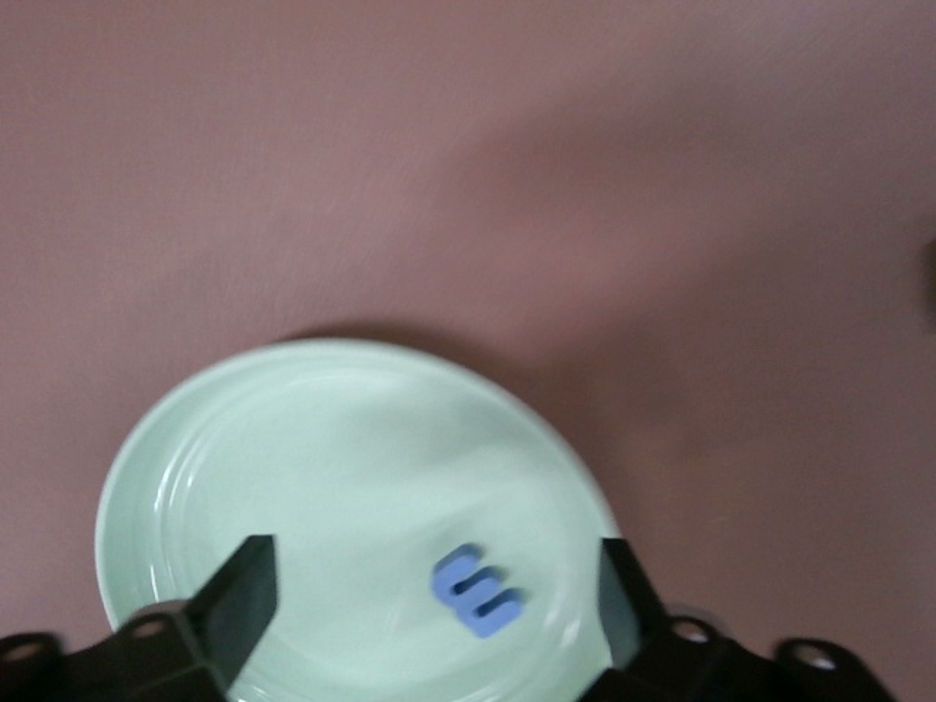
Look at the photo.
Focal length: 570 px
Q: in the end effector's frame, how should the end effector translate to align with the green plate @ (218, 452)?
A) left: 8.9 cm, up: 2.0 cm
B) right: 8.9 cm, up: 2.0 cm
A) left: 8.9 cm, up: 2.0 cm
How far does the green plate @ (218, 452) lie from the point of view of this shot?
A) 10.2 cm
B) 15.0 cm
C) 32.5 cm
D) 22.1 cm
D) 22.1 cm
